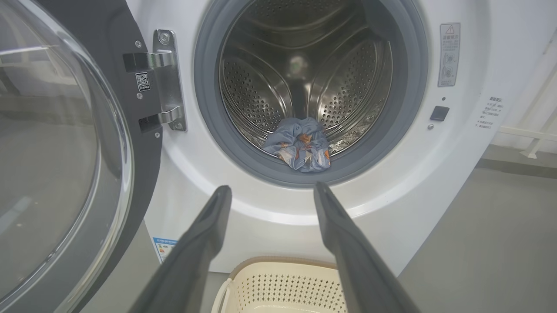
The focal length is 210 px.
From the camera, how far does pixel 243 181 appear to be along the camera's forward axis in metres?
0.38

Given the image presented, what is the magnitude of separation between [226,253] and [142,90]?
36.0 cm

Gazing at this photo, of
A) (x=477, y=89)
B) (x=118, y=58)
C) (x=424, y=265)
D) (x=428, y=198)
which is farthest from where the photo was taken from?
(x=424, y=265)

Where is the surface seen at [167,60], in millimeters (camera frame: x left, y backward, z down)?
(141, -265, -118)

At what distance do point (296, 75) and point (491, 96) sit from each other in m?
0.42

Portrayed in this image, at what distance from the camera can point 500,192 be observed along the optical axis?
902 millimetres

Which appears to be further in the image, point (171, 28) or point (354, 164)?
point (354, 164)

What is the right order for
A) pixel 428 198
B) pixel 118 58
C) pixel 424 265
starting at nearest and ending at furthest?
1. pixel 118 58
2. pixel 428 198
3. pixel 424 265

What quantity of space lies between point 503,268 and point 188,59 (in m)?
0.95

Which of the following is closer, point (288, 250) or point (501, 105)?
point (501, 105)

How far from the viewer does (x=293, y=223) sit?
1.315 ft

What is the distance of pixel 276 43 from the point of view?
0.55 meters

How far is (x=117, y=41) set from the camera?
0.20 m

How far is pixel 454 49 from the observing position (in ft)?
0.86

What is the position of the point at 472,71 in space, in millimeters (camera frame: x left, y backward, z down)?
(-258, -269, -108)

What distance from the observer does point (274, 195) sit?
0.39 metres

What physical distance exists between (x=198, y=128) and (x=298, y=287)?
39.0 centimetres

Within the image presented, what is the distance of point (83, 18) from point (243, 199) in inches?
12.48

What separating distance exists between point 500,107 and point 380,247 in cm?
31.5

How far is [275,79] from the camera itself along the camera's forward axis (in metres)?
0.60

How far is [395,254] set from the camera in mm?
443

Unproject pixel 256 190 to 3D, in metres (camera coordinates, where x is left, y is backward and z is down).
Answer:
(0.039, -0.384, 0.068)

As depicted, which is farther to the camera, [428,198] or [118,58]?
[428,198]
